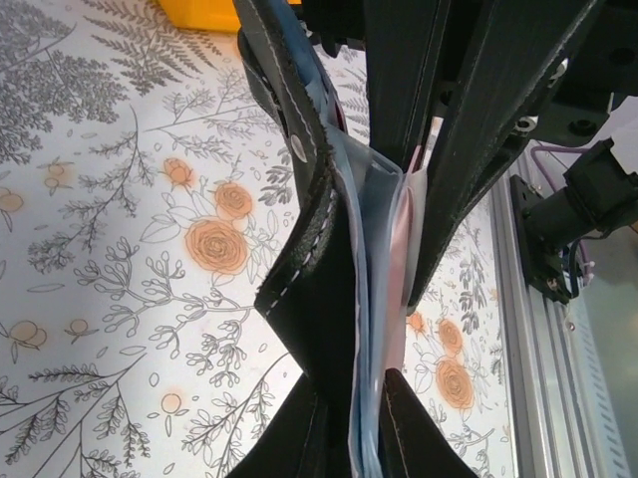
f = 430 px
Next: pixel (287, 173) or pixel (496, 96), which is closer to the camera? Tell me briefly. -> Pixel (496, 96), I think.
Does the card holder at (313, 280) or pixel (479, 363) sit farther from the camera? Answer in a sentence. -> Pixel (479, 363), it's more distant.
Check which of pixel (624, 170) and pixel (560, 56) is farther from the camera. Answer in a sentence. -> The more distant is pixel (624, 170).
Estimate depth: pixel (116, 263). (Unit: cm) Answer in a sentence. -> I'd say 22.8 centimetres.
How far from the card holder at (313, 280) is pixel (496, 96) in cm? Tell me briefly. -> 4.8 centimetres
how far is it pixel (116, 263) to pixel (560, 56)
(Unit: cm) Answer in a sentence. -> They're about 21.7 centimetres apart.
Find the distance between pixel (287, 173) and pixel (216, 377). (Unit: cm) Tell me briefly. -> Roughly 17.1 centimetres.
